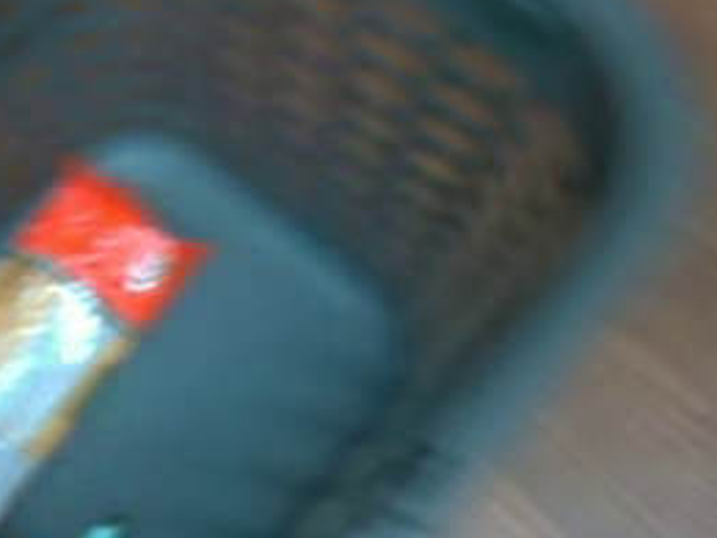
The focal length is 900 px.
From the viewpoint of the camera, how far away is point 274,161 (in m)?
0.482

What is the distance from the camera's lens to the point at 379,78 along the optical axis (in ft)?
1.233

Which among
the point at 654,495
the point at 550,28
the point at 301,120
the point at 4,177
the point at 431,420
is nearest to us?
the point at 431,420

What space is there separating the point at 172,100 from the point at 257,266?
0.339 ft

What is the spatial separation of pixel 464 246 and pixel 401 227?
5.0 cm

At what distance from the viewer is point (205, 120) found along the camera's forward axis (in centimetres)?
49.7

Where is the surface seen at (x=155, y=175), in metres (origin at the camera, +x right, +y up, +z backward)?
(-0.120, 0.055, -0.531)

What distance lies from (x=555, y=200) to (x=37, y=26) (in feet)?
0.889

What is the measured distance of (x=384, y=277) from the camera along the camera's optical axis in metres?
0.494

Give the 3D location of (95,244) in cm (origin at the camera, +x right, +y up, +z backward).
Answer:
(-14.2, 1.3, -47.8)

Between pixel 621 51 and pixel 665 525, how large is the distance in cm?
32.5

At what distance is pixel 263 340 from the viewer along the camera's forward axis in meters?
0.499

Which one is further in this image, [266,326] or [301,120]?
[266,326]

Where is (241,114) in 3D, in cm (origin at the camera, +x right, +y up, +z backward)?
(-6.1, 7.9, -46.9)

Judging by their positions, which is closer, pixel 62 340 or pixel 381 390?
pixel 62 340

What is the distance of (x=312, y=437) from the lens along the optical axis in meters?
0.481

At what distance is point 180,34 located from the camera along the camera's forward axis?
0.448m

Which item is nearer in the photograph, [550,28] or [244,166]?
[550,28]

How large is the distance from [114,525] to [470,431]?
0.932 ft

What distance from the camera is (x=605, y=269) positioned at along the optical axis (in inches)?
9.83

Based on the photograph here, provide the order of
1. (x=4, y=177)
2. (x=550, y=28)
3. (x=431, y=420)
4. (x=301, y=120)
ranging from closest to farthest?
1. (x=431, y=420)
2. (x=550, y=28)
3. (x=301, y=120)
4. (x=4, y=177)

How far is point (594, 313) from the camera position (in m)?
0.246

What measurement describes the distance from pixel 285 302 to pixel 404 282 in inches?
2.84
